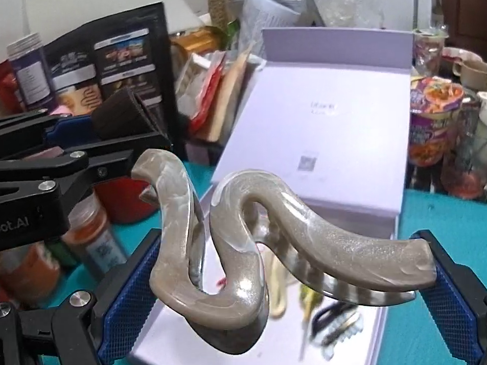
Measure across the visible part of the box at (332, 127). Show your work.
Real size ≈ 22.1 cm
Endpoints: (239, 116), (408, 136)
Apparent size = √((408 - 239)² + (136 - 116)²) = 170 px
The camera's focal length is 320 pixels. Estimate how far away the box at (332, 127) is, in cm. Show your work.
Depth = focal length · real size / apparent size = 320 · 22.1 / 170 = 41.6 cm
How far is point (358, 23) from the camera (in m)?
0.663
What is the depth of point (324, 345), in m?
0.243
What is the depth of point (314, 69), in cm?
45.1
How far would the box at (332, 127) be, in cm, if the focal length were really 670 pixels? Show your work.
Depth = focal length · real size / apparent size = 670 · 22.1 / 170 = 87.1 cm
